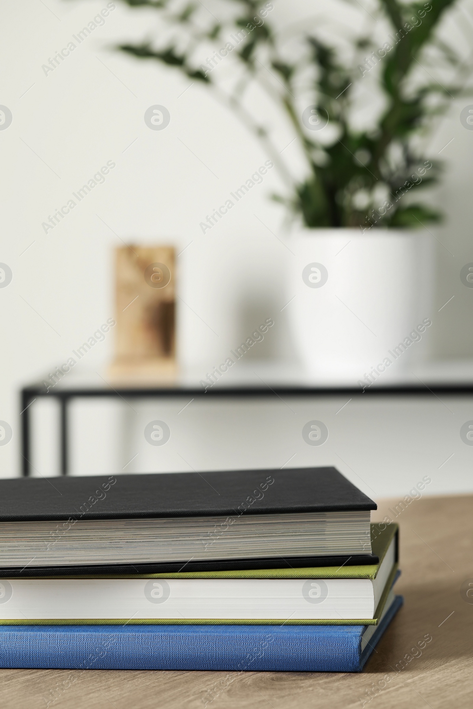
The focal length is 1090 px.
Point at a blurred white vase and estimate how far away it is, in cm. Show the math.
Position in the image: (359, 300)
Edge pixels: (330, 381), (384, 229)
Size in the image = sqrt((384 - 330)^2 + (381 - 229)^2) = 161 px
Physical size: about 21.0 cm
Distance from the camera = focal length * physical size / size in the image = 1090 * 21.0 / 161 = 142.2 cm
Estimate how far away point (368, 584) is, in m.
0.773
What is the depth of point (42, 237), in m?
1.595
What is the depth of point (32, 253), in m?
1.596
